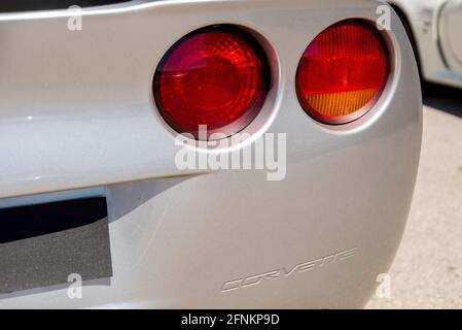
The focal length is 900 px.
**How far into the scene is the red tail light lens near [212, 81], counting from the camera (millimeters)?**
1150

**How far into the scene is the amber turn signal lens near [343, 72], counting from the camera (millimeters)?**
1193

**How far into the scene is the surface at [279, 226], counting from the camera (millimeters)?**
1202

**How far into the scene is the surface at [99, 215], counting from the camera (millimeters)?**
1146

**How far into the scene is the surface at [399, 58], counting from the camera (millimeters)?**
1214

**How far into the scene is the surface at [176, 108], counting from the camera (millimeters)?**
1141

